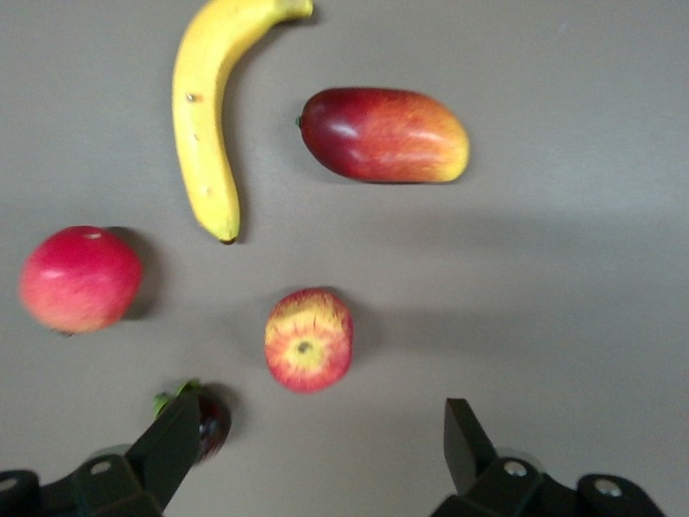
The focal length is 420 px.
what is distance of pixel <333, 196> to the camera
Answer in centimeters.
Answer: I'd say 33.7 centimeters.
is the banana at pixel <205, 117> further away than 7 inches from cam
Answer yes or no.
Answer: yes
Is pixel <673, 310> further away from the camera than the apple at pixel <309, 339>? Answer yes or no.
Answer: yes
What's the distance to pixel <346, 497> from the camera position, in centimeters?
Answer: Its depth is about 37.8 centimeters.
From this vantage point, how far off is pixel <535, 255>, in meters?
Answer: Depth: 0.340 meters.
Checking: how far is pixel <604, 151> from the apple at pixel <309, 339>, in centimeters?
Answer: The distance is about 27.1 centimeters.
